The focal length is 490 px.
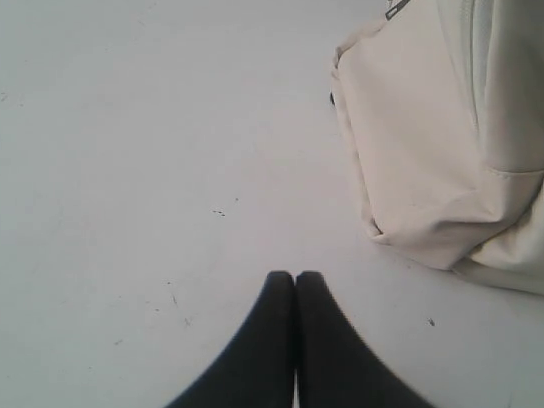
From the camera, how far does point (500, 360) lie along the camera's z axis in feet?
0.786

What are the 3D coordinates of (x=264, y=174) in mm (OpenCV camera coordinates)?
(-5, -21, 349)

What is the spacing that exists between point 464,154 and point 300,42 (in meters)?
0.301

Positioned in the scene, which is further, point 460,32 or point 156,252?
point 156,252

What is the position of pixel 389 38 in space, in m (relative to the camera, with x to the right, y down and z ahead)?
(0.089, -0.125, 0.363)

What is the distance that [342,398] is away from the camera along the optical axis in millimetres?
69

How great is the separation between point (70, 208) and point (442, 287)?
0.787 ft

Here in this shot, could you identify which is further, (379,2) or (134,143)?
(379,2)

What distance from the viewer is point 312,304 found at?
98mm

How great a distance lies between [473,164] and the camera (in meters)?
0.236

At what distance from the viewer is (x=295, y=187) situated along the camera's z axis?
0.337 m

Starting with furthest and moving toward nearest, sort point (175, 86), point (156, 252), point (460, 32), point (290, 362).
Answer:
point (175, 86) → point (156, 252) → point (460, 32) → point (290, 362)

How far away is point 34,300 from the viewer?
0.281 m

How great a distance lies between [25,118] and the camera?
0.417m

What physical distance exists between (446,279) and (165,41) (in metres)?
0.382

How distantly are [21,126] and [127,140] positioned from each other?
0.310 feet

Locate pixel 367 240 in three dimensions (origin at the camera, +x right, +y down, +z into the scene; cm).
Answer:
(5.8, 2.2, 29.8)

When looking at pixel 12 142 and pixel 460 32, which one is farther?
pixel 12 142

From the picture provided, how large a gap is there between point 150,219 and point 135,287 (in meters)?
0.054

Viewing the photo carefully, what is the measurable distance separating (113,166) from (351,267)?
192 millimetres

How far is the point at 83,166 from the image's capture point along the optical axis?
367 mm

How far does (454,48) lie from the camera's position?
214 mm

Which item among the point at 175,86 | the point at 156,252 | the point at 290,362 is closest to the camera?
the point at 290,362
